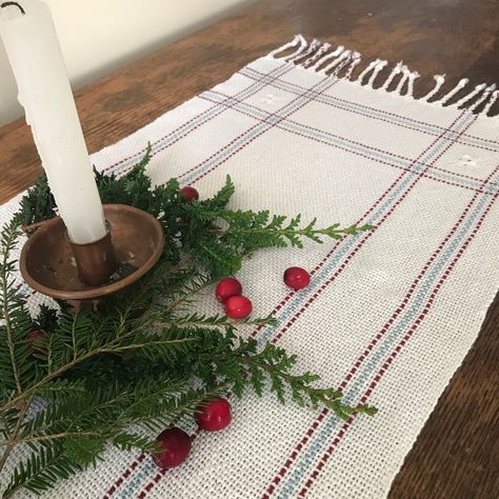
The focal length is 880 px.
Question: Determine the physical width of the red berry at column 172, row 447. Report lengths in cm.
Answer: 2 cm.

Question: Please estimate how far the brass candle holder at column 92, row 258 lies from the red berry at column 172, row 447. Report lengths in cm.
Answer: 11 cm.

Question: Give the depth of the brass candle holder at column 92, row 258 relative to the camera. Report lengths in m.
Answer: 0.48 m.

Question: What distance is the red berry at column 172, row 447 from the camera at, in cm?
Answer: 45 cm.

